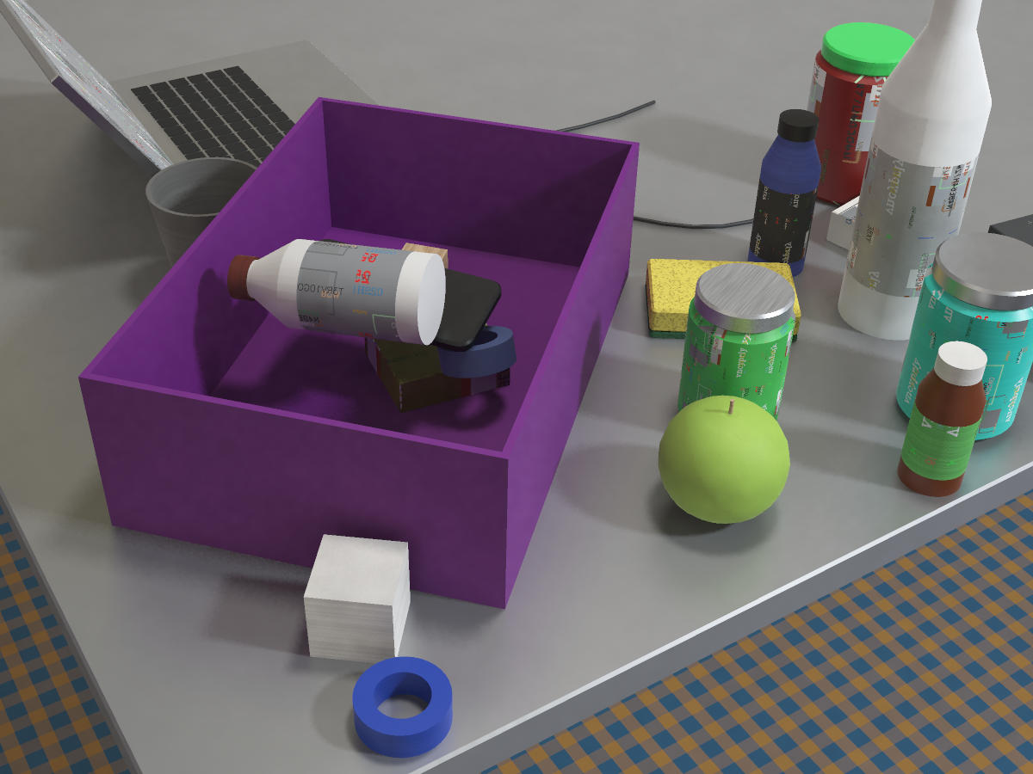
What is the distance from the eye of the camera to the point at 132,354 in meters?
0.842

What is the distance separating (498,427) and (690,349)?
14.3cm

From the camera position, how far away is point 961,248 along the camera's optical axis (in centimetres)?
91.2

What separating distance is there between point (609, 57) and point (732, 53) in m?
0.133

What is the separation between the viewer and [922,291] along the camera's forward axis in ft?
3.022

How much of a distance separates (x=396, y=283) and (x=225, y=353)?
185mm

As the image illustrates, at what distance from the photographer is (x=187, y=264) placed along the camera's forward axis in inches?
35.23

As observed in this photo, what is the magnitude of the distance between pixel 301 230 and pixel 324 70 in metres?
0.344

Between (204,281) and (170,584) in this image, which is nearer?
(170,584)

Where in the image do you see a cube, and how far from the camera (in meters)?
(357, 598), 0.754 meters

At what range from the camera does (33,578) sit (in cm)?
204.5

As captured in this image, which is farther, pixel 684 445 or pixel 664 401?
pixel 664 401

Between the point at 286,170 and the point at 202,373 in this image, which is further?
the point at 286,170

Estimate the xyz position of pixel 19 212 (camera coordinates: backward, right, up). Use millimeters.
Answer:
(-1164, -426, 149)

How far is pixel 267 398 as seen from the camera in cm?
96.6

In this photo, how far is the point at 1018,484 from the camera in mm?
937

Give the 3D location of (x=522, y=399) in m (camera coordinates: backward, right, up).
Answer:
(-0.971, 0.005, -0.009)

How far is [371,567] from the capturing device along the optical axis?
77.3 centimetres
